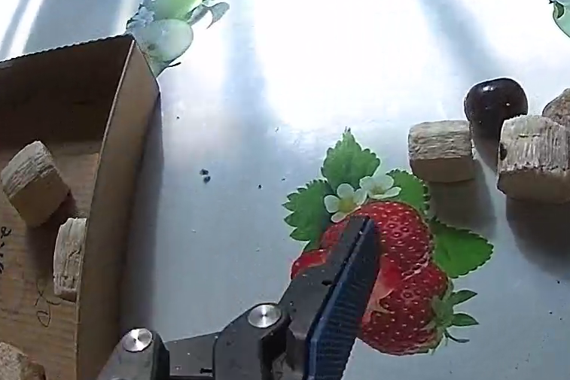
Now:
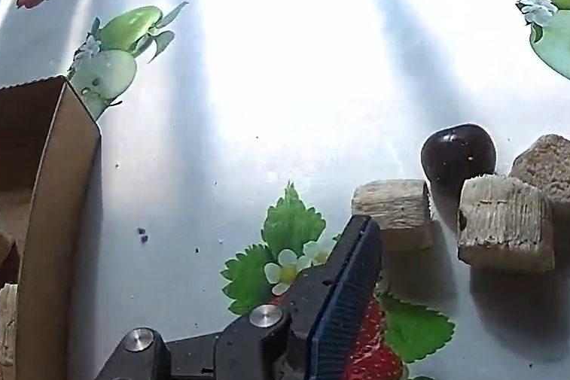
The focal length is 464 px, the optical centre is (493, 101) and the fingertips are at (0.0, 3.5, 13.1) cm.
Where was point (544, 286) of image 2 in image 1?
[568, 214]
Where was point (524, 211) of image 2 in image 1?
[554, 143]
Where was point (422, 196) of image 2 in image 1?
[468, 133]
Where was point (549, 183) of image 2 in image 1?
out of view
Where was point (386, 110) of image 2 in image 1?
[428, 70]
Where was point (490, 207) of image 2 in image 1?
[527, 139]
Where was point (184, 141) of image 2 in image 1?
[245, 94]
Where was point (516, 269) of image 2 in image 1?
[545, 198]
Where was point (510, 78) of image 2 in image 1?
[537, 45]
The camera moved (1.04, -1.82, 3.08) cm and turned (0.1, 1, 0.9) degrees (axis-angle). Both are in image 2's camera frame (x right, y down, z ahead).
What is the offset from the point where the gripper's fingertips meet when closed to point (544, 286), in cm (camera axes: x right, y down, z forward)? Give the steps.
Same point in image 1: (568, 214)
Lens distortion: too large to triangulate
Depth ≈ 15.1 cm
Right of the camera ≈ 1.8 cm
Down from the camera ≈ 6.4 cm
From the fingertips = (right, down, depth) - fingertips = (1.8, 6.4, 15.1) - (0.0, 3.5, 13.1) = (1.8, 2.9, 2.0) cm
Between the fingers? no
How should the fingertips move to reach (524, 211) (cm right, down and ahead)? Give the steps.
Same point in image 1: (554, 143)
Lens distortion: small
Corrected for the turn = (554, 143) rotated by (-0.1, -1, -0.9) degrees = (546, 143)
Disparity in y = 143 - 211 = -68 px
Pixels from centre = 143 - 101 = 42 px
Depth = (focal length · move down - pixels from centre · move ahead) / disparity = (464 · (-1.82) - 42 · 3.08) / (-68) = (-844.48 - 129.36) / (-68) = -973.84 / (-68) = 14.3 cm
Right of the camera = (x - centre x) · depth / focal length = (524 - 493) · 14.3 / 464 = 1.0 cm
Down from the camera = (y - centre y) · depth / focal length = (211 - 101) · 14.3 / 464 = 3.4 cm
From the fingertips = (right, down, depth) - fingertips = (1.0, 3.4, 14.3) - (0.0, 3.5, 13.1) = (1.0, -0.1, 1.2) cm
Between the fingers? maybe
